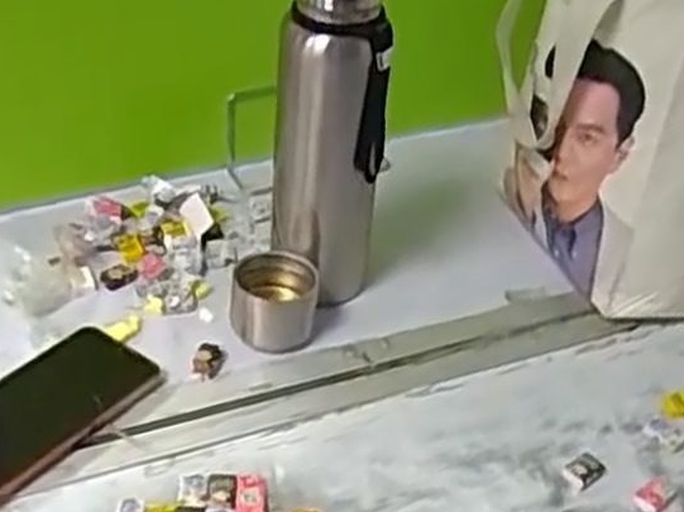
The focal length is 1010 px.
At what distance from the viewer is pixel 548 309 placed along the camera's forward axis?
79.4 cm

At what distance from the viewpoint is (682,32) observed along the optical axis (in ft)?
2.23

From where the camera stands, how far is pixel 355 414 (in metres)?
0.69

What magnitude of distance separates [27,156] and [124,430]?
0.30 meters

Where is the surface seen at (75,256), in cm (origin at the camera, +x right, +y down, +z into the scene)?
(-20.9, 0.0, 78.4)

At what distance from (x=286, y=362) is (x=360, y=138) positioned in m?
0.17

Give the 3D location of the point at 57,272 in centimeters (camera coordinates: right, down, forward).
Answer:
(-21.7, 1.3, 76.3)

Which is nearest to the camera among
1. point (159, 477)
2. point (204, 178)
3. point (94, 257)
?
point (159, 477)

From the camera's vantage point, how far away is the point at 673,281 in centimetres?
76.2

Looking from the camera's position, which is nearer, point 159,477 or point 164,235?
point 159,477

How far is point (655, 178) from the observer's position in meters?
0.72

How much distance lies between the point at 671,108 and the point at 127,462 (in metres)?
0.44

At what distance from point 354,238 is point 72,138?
0.27 metres

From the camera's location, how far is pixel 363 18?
65.2 centimetres

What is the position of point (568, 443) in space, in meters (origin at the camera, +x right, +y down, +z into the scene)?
(0.152, 0.126, 0.683)

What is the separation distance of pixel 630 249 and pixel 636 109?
0.10m

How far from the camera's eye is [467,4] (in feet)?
2.88

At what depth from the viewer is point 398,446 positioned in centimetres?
67.0

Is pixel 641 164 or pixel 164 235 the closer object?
pixel 641 164

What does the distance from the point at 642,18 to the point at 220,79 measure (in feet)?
1.08

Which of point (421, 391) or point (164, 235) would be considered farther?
point (164, 235)

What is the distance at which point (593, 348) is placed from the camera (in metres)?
0.77

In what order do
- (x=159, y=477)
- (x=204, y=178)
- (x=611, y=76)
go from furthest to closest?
(x=204, y=178)
(x=611, y=76)
(x=159, y=477)
